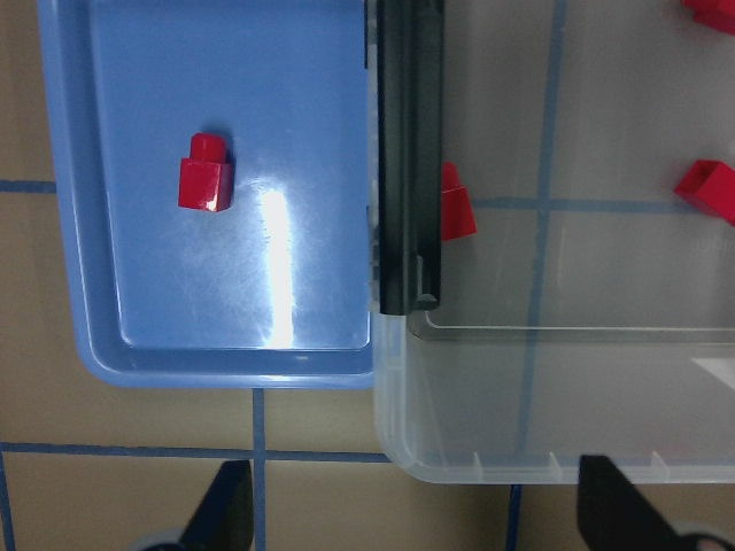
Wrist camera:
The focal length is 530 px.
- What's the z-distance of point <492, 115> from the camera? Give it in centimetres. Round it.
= 42
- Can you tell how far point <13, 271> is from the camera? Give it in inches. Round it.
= 18
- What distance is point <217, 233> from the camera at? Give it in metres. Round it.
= 0.45
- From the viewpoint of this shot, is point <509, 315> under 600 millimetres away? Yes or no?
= Yes
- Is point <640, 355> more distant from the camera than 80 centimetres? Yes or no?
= No
